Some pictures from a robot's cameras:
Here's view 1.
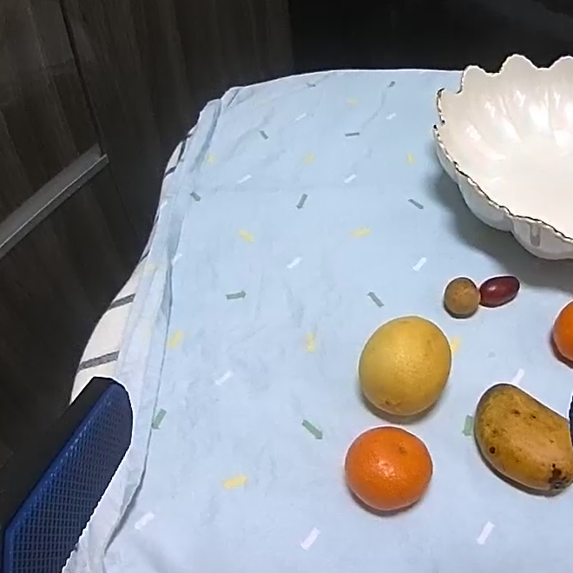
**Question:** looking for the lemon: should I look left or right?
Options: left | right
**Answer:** right

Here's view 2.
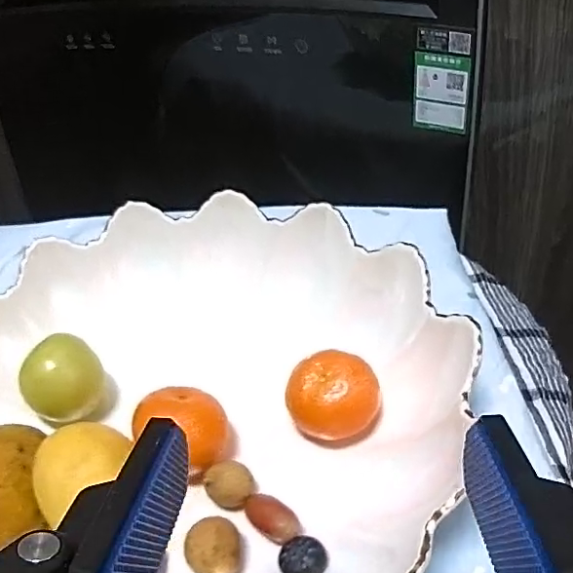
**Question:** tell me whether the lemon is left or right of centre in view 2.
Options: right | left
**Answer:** left

